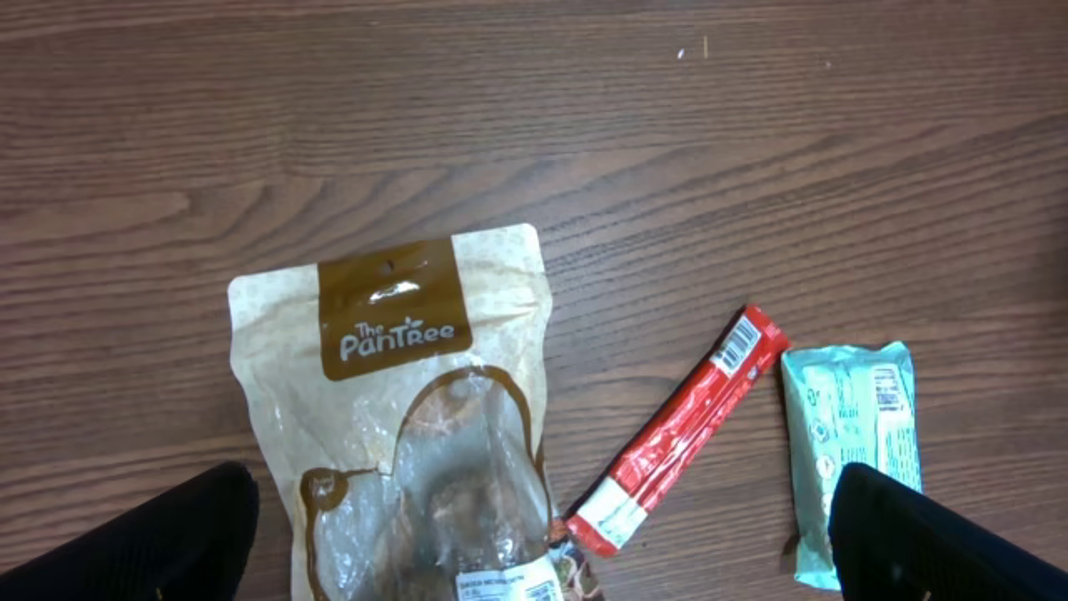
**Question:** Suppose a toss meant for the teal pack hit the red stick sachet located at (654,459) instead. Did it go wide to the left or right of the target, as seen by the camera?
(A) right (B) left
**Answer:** B

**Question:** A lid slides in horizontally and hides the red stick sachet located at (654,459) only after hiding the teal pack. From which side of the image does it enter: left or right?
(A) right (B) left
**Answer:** A

